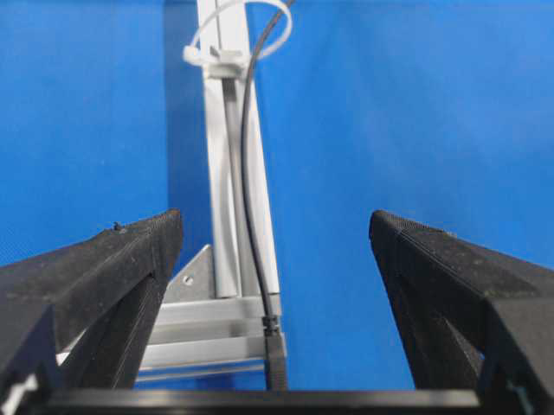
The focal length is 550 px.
**Question:** 0.6 meters — is the point at [335, 385] closer than that to the camera?
a) No
b) Yes
**Answer:** b) Yes

**Question:** Is the point at [366, 157] in excess of 0.43 meters from the lens?
a) No
b) Yes
**Answer:** a) No

**Question:** What is the distance between the camera and the point at [221, 371]?
a) 2.177 meters
b) 0.516 meters
c) 1.060 meters
d) 0.251 meters
**Answer:** d) 0.251 meters

